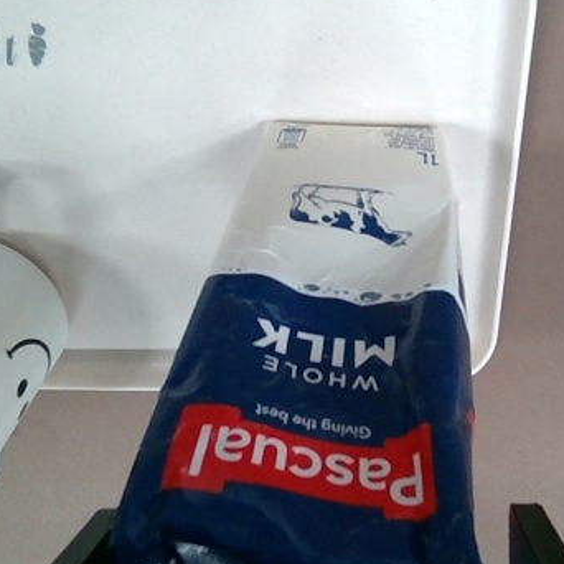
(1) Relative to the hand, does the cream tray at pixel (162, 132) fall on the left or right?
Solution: left
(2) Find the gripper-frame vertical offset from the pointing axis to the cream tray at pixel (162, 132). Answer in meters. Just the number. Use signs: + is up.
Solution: 0.111
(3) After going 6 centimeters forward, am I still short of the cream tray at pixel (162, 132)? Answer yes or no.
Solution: yes
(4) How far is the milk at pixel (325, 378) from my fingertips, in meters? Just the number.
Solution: 0.039
